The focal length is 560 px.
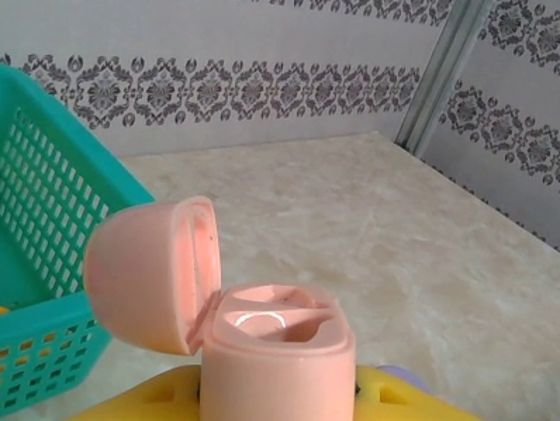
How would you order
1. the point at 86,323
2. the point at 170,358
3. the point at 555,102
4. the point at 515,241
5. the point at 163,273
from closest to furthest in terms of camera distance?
the point at 163,273 < the point at 86,323 < the point at 170,358 < the point at 515,241 < the point at 555,102

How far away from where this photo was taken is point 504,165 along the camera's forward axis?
0.787 m

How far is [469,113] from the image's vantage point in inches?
32.02

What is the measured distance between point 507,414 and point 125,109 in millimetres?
415

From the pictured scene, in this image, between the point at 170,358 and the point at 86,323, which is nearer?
the point at 86,323

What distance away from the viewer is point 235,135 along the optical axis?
643 millimetres

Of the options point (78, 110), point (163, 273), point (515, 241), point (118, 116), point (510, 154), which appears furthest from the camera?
point (510, 154)

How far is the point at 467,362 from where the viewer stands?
0.443 meters

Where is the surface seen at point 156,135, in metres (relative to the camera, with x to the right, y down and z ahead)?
(-0.127, -0.077, 0.567)

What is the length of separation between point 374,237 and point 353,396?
1.634 feet

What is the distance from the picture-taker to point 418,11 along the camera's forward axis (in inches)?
28.92

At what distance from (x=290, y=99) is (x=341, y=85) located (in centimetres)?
8.5

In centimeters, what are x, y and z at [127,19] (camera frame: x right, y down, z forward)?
(-13.3, -16.6, 47.4)

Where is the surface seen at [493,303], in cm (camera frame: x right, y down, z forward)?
(20.2, 8.8, 52.7)

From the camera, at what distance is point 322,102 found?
71.0cm

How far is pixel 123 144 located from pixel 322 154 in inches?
10.39

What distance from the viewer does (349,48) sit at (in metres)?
0.686

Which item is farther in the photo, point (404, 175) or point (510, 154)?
point (510, 154)

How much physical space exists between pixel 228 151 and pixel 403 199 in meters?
0.214

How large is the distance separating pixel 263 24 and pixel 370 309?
312mm

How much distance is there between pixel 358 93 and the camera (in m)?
0.748

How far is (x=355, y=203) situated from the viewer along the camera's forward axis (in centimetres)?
61.8

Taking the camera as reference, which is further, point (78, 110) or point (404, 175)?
point (404, 175)
